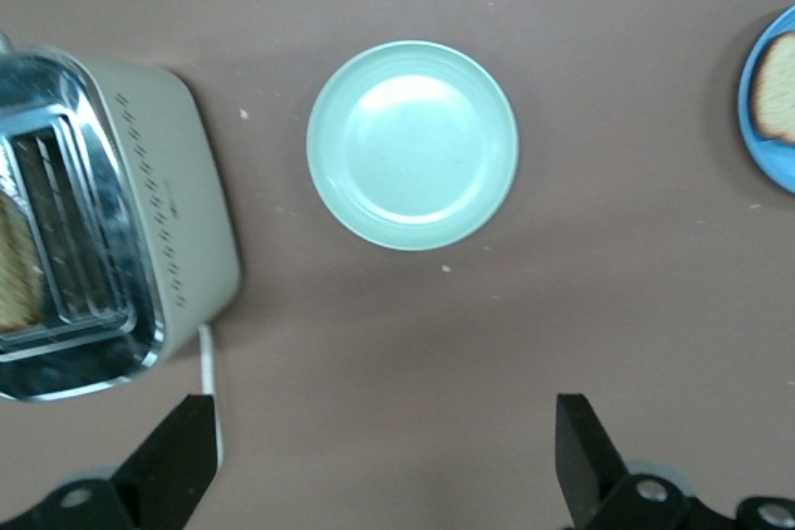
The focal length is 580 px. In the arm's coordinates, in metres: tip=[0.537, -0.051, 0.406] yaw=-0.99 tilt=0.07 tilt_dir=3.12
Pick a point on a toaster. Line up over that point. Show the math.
Toaster: at (97, 148)
Spot straight below the gripper: (431, 189)
Error right in the image ≈ -0.224 m
Error up in the image ≈ 0.060 m
Image right, in the arm's axes = (cos(yaw), sin(yaw)) = (cos(-0.99), sin(-0.99)) = (0.549, -0.836)
Image up, in the arm's axes = (-sin(yaw), cos(yaw)) = (0.836, 0.549)
Move = error right × image right + error up × image up = -0.224 × (0.549, -0.836) + 0.060 × (0.836, 0.549) = (-0.073, 0.220) m
Goal = tip + move = (0.537, -0.051) + (-0.073, 0.220) = (0.464, 0.169) m
Length of the move = √((-0.073)² + 0.220²) = 0.232 m
Already lined up (within 0.02 m)? 0.232 ≥ 0.02, so no
